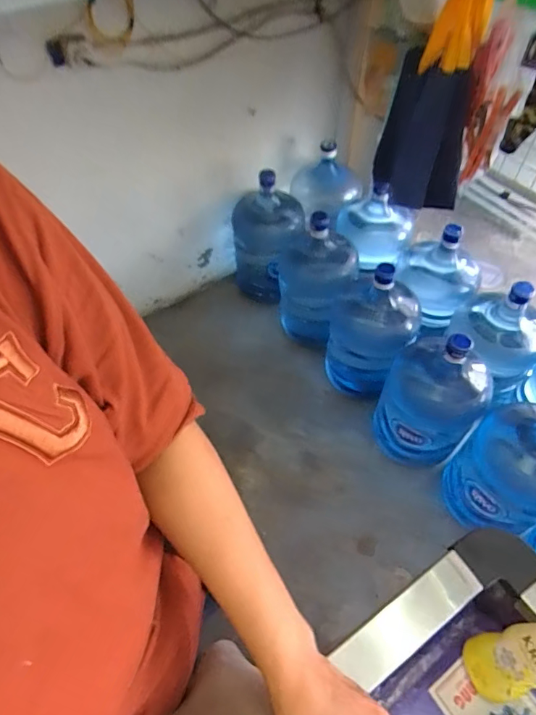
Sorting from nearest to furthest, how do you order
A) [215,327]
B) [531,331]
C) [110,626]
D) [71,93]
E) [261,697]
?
[110,626]
[261,697]
[71,93]
[531,331]
[215,327]

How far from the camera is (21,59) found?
1.033m

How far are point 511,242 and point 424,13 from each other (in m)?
1.228

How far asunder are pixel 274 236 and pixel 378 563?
1149 millimetres

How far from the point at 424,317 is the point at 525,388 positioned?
14.82 inches

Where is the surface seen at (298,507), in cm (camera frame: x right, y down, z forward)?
(9.1, 45.4, 137.7)

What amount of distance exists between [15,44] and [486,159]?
1.146 m

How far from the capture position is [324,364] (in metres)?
1.644

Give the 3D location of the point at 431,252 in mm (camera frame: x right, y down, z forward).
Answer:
(551, -354, 1542)

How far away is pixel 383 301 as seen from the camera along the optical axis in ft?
4.435

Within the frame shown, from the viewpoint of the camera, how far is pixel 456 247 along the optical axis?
4.704ft

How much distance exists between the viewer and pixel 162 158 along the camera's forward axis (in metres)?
1.462

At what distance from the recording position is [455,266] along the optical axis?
1.516 metres

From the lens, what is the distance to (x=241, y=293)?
1.903m

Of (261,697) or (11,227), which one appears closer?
(11,227)

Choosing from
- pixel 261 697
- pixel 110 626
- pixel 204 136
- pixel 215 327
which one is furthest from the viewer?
pixel 215 327

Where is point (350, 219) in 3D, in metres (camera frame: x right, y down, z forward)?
(0.316, -0.528, 1.758)

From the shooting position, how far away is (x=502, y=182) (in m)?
1.327

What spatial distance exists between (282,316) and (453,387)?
0.736 metres

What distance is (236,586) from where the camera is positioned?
344mm

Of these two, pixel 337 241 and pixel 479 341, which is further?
pixel 337 241

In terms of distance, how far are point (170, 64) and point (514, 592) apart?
1.341 m

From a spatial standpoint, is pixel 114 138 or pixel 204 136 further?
pixel 204 136
